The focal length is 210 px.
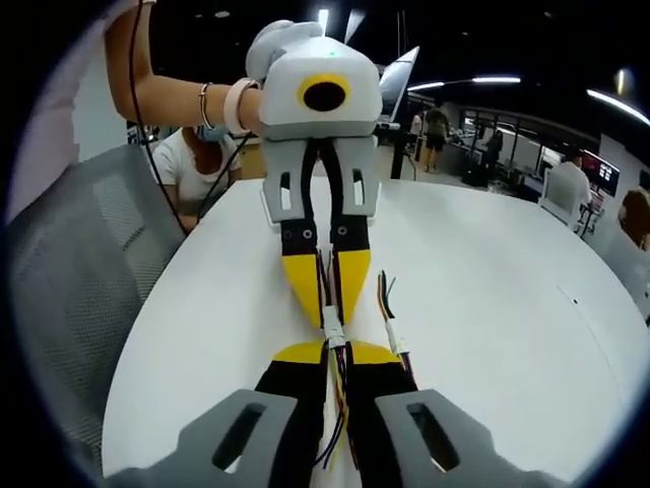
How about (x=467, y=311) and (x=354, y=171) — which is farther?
(x=467, y=311)

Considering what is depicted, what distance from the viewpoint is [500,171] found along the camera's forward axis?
331.8 cm

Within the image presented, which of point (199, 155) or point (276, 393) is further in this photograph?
point (199, 155)

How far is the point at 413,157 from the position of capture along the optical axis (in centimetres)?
445.8

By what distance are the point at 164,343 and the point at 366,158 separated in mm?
221

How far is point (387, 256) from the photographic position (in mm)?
253

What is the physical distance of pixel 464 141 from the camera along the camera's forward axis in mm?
3639

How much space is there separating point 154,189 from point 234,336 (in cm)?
24.2

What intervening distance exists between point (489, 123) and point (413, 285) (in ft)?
18.720

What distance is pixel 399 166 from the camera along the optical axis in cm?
68.9

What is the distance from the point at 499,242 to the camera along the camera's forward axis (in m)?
0.302

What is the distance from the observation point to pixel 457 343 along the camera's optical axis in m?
0.149

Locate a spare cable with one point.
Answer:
[391,325]

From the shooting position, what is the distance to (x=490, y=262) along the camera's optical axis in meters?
0.249

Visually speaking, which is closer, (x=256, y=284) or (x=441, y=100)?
(x=256, y=284)

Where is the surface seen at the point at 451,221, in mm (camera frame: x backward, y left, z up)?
(-357, -224, 49)

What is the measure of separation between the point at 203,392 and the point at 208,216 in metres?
0.301

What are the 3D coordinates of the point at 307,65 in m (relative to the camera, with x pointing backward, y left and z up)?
(-0.074, 0.012, 0.087)
